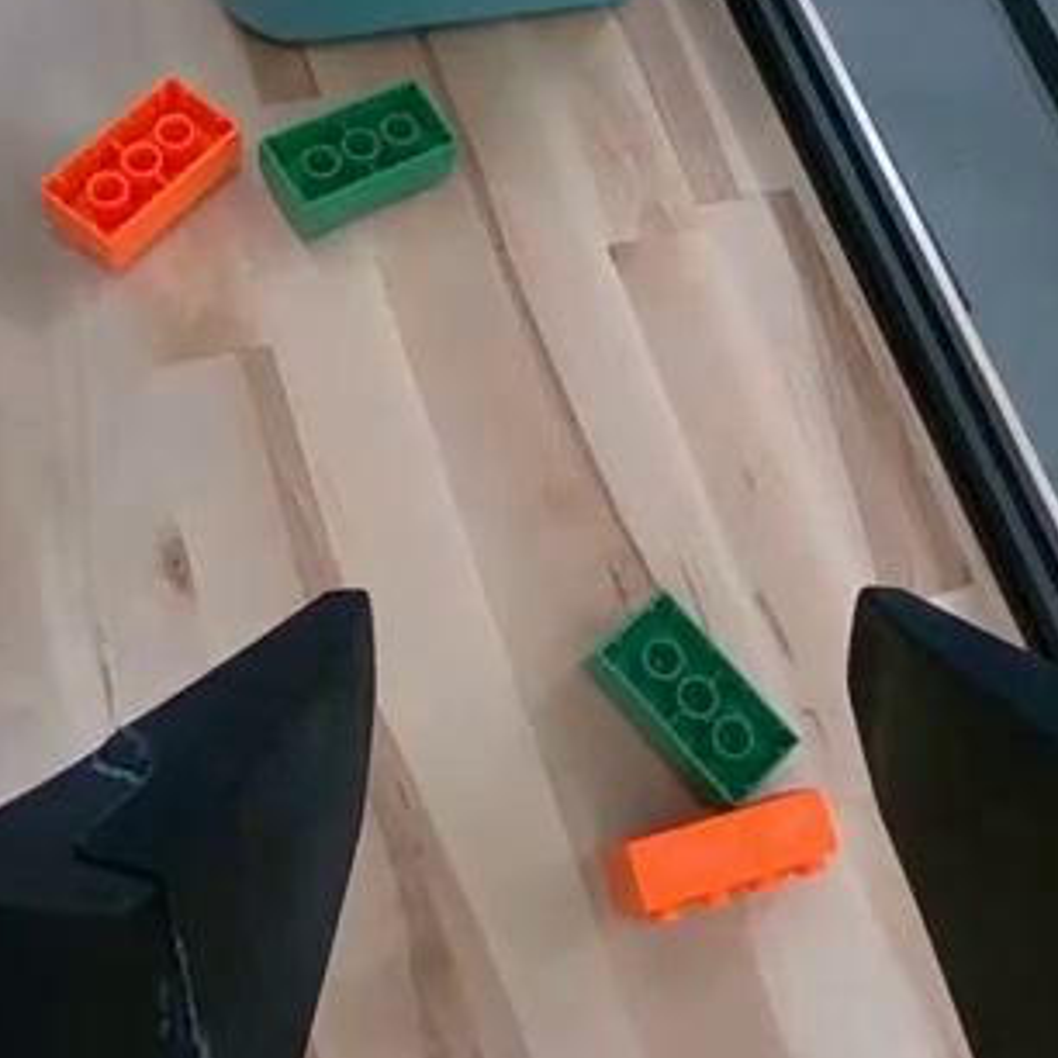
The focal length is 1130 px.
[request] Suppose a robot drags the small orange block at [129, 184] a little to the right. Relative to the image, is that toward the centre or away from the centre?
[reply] toward the centre
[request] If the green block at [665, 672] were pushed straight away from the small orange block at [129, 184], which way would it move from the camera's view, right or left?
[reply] right
